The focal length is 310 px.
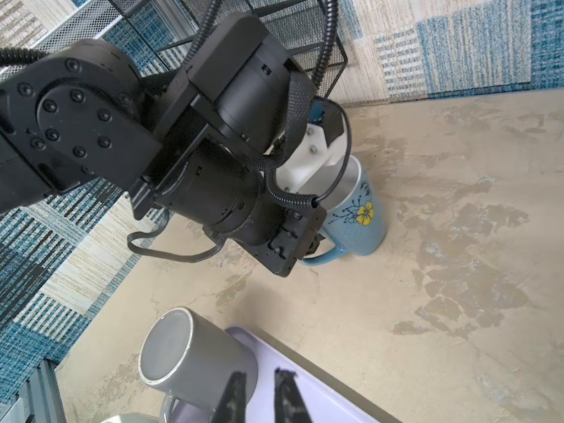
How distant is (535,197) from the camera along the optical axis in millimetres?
336

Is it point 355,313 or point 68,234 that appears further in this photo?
point 68,234

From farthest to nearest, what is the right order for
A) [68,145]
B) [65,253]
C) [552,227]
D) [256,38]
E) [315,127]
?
1. [65,253]
2. [552,227]
3. [315,127]
4. [256,38]
5. [68,145]

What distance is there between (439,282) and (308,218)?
6.74 inches

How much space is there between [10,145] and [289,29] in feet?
1.775

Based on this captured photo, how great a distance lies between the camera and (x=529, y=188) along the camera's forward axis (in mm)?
345

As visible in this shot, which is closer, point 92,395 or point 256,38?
point 256,38

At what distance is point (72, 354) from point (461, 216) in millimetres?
719

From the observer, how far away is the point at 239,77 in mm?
180

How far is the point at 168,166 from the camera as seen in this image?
0.623ft

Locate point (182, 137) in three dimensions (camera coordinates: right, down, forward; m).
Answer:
(-0.062, -0.042, 0.186)

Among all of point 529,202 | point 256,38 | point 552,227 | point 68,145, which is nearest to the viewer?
point 68,145

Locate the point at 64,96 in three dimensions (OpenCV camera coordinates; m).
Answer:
(-0.106, -0.052, 0.143)

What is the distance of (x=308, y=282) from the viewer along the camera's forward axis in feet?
1.352

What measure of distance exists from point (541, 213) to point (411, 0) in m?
0.311

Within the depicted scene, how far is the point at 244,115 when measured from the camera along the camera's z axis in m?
0.186

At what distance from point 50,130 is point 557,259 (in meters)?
0.398

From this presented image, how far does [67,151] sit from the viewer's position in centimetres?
15.4

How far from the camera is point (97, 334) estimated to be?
593mm

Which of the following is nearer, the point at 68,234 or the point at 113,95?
the point at 113,95

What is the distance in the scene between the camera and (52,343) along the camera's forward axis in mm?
648

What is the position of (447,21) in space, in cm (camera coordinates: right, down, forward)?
(22.3, -24.3, 44.3)

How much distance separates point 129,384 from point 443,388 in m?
0.439
